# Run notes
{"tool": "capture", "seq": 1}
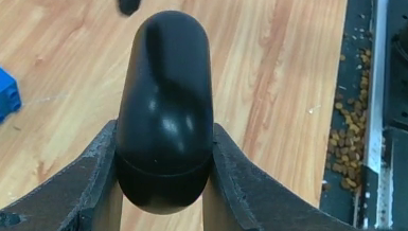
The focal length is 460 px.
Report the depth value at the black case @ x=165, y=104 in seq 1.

115mm.

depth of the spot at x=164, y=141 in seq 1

109mm.

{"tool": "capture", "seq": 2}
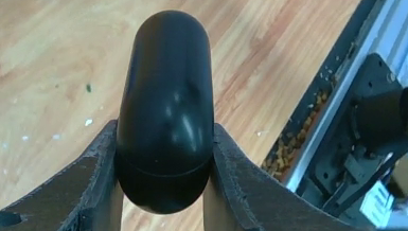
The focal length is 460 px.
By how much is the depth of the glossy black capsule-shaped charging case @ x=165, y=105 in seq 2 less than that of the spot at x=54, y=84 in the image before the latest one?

271mm.

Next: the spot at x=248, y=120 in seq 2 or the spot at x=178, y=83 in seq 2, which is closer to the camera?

The spot at x=178, y=83 in seq 2.

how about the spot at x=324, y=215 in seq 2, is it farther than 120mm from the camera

No.

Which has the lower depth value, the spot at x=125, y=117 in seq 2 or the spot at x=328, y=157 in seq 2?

The spot at x=125, y=117 in seq 2.

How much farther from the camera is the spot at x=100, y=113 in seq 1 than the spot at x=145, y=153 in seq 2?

268mm.

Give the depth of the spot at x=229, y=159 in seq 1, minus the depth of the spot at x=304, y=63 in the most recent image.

-373mm.

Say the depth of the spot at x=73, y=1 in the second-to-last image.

451mm.

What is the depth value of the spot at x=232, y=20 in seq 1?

471mm.

